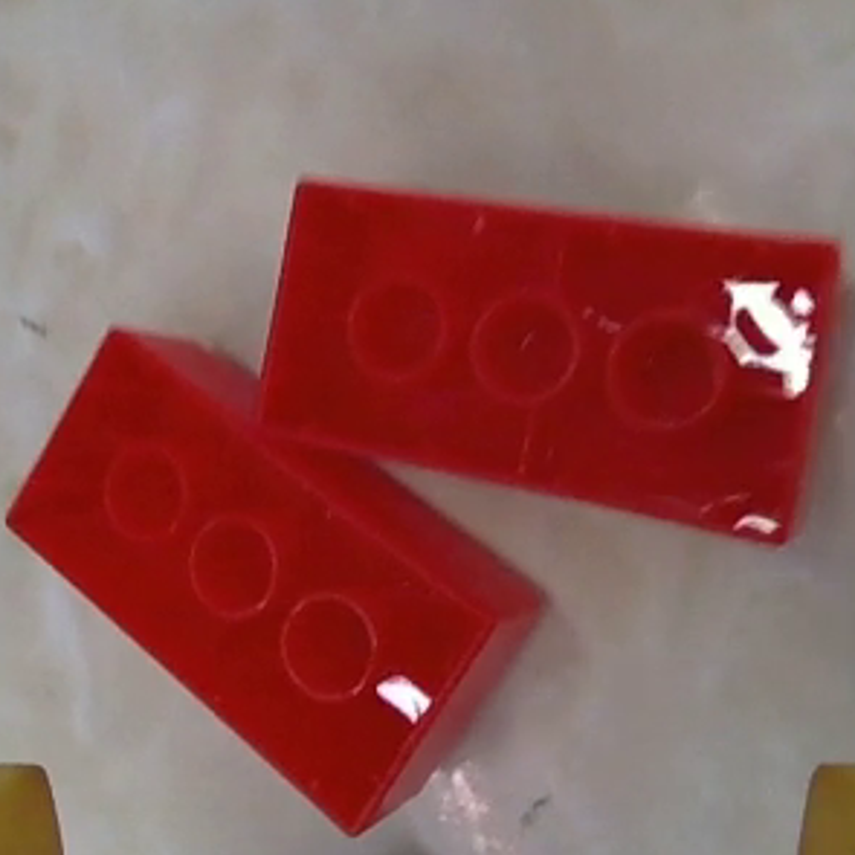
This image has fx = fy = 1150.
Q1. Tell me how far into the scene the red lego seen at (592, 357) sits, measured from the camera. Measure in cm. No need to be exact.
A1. 13 cm.

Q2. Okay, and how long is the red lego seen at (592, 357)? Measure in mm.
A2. 63 mm.

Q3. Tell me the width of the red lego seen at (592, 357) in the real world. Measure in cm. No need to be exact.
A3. 3 cm.

